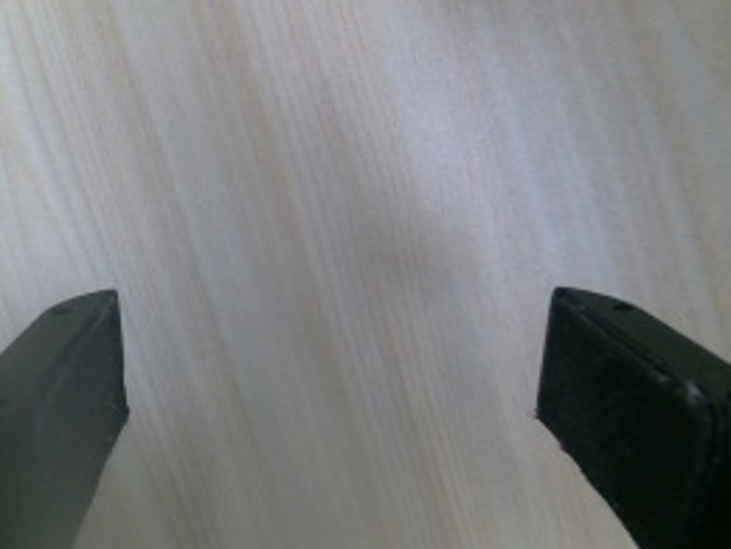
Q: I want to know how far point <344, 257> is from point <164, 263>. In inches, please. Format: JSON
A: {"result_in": 1.9}
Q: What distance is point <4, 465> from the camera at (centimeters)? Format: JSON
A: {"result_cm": 6.2}
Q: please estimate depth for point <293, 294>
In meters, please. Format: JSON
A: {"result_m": 0.159}
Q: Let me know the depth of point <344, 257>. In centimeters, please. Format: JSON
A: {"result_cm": 15.8}
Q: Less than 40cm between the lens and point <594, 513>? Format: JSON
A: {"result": true}
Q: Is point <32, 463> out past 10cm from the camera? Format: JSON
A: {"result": false}
